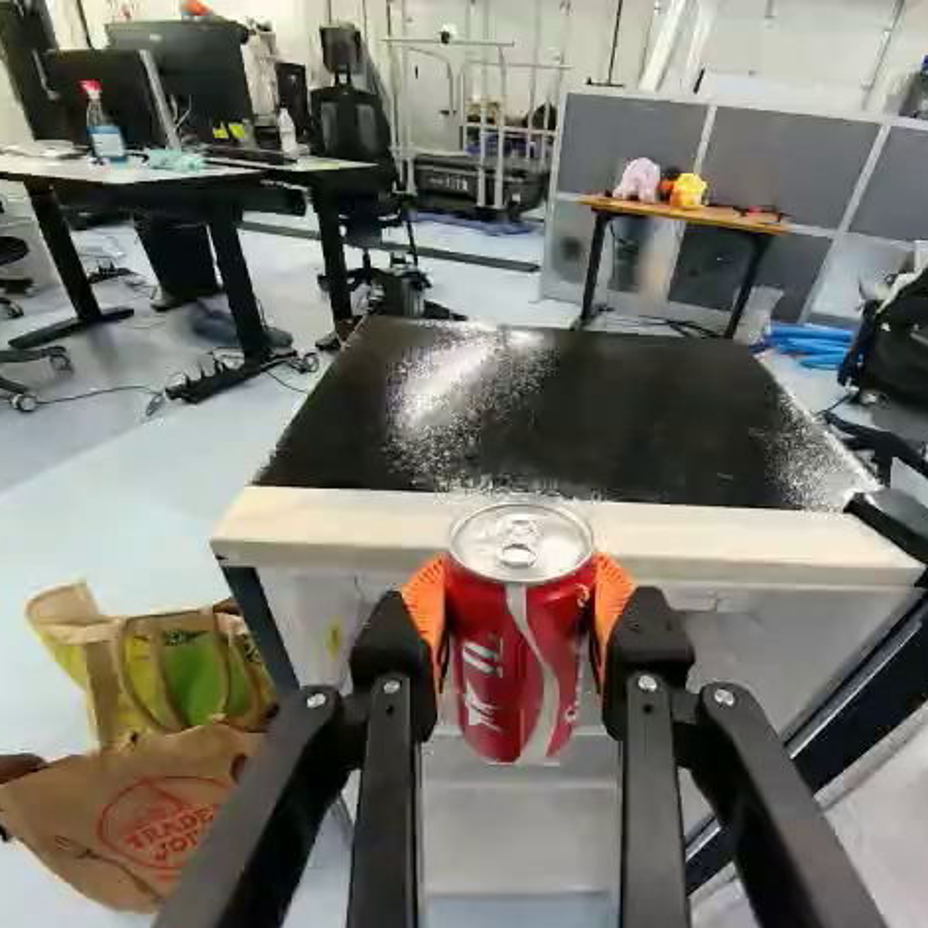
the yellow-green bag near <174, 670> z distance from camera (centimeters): 84.8
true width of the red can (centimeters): 4.4
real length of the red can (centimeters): 10.0
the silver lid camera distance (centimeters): 16.1
